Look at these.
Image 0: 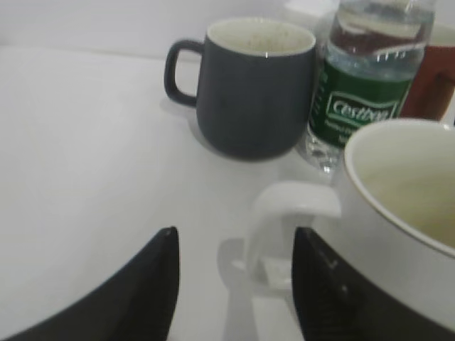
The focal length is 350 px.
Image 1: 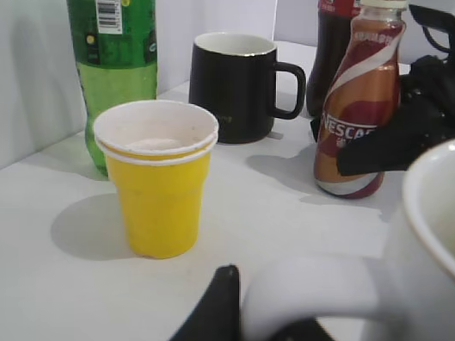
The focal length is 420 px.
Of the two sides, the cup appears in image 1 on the left.
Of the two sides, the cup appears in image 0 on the right.
